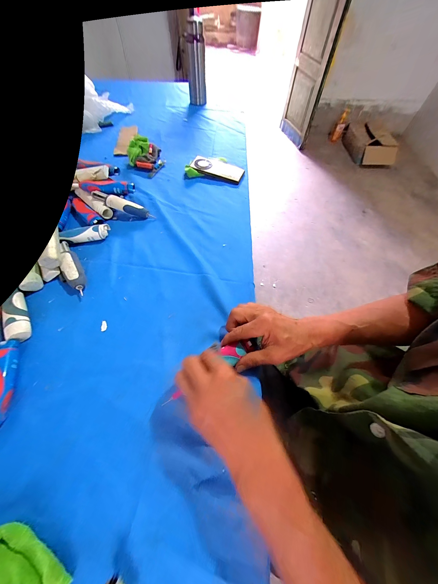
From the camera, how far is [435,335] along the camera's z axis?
243 mm

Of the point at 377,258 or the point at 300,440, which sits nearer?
the point at 300,440

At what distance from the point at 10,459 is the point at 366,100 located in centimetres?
256.3

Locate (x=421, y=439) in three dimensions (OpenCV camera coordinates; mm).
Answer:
(179, 130, 177)

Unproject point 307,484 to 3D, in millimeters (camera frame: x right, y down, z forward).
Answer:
(140, 304, 316)

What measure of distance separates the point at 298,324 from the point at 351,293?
999 mm

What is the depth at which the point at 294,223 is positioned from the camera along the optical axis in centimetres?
139.2

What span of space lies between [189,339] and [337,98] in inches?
87.49

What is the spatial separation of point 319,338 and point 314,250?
1.132m

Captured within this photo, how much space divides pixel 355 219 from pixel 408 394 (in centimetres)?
150.2

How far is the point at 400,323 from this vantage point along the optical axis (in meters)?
0.303

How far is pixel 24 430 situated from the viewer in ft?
0.940

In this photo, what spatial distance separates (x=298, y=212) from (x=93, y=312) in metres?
1.449

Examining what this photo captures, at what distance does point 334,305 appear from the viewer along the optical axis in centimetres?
108.3

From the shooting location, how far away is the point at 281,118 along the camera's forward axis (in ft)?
6.576

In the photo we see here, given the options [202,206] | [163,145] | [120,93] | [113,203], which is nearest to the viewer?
[113,203]

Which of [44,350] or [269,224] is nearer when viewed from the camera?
[44,350]

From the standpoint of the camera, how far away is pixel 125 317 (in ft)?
1.225

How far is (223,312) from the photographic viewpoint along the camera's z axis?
0.386 meters

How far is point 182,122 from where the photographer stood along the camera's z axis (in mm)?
809

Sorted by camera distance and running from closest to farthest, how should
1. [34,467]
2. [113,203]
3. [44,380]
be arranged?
[34,467]
[44,380]
[113,203]

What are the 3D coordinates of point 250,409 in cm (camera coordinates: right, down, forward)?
(3.4, 12.7, 21.7)
